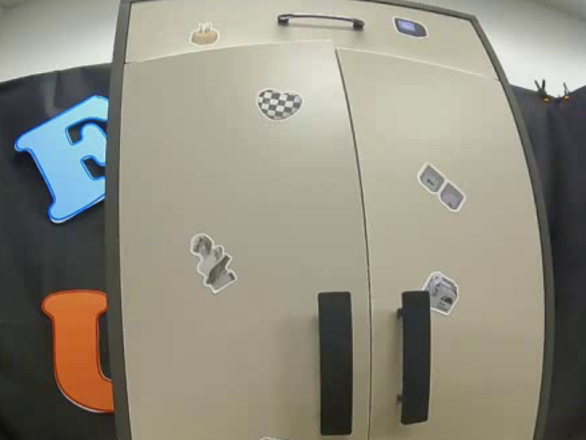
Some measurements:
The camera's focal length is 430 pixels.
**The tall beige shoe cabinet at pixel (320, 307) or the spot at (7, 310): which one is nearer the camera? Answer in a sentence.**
The tall beige shoe cabinet at pixel (320, 307) is nearer the lens.

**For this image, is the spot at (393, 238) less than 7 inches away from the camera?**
No

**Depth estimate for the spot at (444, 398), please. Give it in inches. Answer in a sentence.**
I'd estimate 15.4 inches.

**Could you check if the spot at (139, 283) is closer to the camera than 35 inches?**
Yes

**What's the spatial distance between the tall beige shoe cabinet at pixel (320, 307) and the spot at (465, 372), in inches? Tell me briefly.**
7.2 inches or so.

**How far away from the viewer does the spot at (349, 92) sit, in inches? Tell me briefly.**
Somewhere near 18.0 inches.

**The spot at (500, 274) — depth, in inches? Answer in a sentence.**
That's 17.0 inches.

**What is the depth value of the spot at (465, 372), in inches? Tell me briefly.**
15.8 inches.

